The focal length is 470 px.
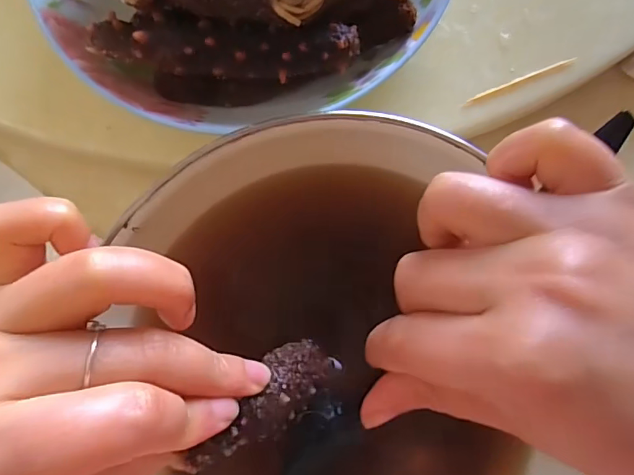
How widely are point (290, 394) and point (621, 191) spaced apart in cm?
13.3

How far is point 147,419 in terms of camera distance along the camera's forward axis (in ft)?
0.434

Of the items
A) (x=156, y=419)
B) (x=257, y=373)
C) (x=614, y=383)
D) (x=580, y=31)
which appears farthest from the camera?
(x=580, y=31)

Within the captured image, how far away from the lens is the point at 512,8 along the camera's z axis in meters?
0.233

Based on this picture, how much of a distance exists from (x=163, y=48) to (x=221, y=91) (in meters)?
0.030

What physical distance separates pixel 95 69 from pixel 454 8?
0.584 ft

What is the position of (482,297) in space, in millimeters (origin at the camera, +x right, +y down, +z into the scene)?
(47, 17, 131)

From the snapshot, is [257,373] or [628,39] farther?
[628,39]

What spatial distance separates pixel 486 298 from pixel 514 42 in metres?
0.163

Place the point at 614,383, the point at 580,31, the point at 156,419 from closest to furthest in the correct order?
the point at 614,383 → the point at 156,419 → the point at 580,31

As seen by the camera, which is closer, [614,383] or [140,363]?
[614,383]

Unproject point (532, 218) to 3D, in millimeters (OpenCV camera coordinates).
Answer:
(61, -6, 131)

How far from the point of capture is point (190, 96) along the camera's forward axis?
0.209 metres

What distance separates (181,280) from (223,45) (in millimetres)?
99

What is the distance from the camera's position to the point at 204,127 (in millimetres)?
198

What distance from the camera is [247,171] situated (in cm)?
20.1

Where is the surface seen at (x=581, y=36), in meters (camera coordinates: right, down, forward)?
(0.134, -0.102, 0.227)

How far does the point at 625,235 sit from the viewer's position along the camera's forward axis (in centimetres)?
12.7

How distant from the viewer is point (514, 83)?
0.751 ft

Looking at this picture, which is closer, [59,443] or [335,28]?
[59,443]

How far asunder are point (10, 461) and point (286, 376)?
0.305 feet

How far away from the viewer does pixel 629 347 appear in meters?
0.115

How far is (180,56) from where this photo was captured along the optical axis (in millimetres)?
188
